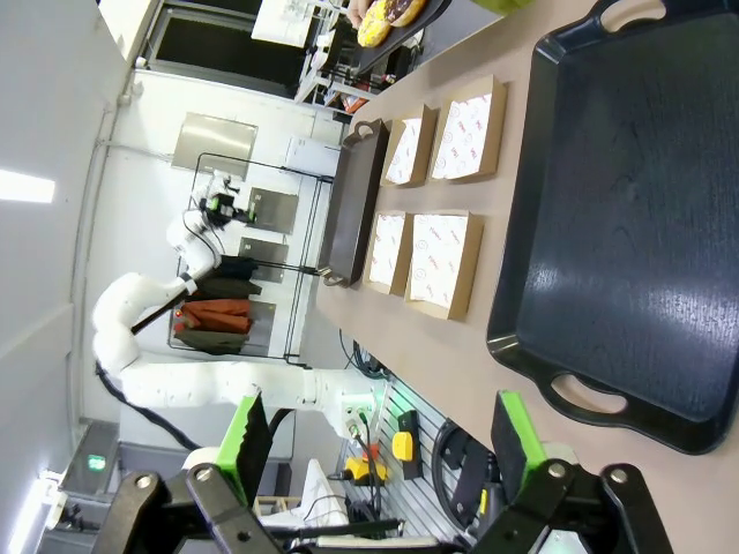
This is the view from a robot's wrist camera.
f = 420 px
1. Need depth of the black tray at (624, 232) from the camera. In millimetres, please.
That's 326 mm.
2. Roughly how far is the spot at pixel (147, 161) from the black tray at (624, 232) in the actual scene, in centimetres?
Straight line: 409.3 cm.
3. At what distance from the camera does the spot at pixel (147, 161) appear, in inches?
I'd say 137.0 in.
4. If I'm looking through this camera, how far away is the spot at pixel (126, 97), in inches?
126.7 in.
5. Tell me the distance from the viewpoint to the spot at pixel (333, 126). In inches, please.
161.1 in or so.
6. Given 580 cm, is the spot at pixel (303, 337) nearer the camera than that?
Yes.
